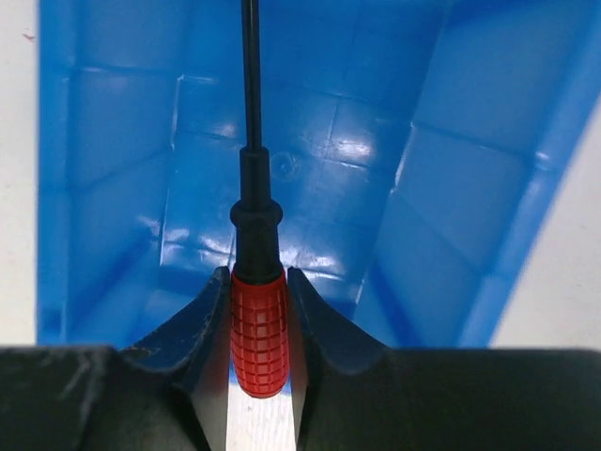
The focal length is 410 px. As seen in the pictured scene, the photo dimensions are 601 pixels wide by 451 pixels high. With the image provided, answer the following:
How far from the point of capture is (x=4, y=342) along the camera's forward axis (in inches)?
10.39

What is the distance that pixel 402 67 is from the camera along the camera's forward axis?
0.215 meters

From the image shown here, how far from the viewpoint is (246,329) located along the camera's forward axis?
0.135 m

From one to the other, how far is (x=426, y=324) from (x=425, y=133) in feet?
0.302

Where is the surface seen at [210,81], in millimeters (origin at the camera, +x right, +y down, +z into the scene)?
(-48, -77, 214)

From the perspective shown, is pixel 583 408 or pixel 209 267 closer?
pixel 583 408

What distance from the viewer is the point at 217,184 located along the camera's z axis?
0.758 ft

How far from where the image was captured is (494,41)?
0.501ft

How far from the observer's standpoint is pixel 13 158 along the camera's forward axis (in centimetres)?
22.7

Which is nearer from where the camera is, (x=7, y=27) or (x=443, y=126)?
(x=443, y=126)

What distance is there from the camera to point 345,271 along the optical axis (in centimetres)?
25.0

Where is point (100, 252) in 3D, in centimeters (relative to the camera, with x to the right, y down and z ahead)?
(-7.8, 1.1, 15.2)

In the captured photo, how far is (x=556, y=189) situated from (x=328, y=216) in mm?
132

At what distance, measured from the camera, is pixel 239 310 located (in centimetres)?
13.2

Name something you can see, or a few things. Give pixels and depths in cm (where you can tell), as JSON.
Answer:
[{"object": "screwdriver", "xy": [259, 329], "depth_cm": 13.4}, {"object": "thin dark shaft", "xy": [250, 76]}]

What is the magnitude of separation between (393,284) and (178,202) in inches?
5.04

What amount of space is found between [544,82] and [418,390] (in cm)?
12.0

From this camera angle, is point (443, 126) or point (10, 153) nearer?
point (443, 126)
